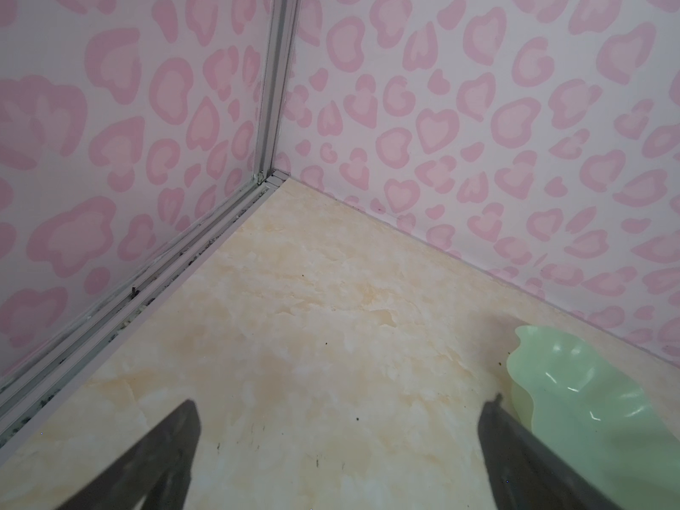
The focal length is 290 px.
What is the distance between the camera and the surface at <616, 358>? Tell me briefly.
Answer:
The camera sees the surface at <616, 358> at a depth of 534 mm.
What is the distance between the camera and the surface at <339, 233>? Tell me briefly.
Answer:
The camera sees the surface at <339, 233> at a depth of 524 mm.
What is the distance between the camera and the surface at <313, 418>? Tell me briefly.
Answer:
The camera sees the surface at <313, 418> at a depth of 304 mm.
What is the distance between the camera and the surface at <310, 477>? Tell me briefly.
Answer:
The camera sees the surface at <310, 477> at a depth of 269 mm.
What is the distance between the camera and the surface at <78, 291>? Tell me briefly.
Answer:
The camera sees the surface at <78, 291> at a depth of 326 mm.
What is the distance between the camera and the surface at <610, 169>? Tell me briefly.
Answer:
The camera sees the surface at <610, 169> at a depth of 464 mm.
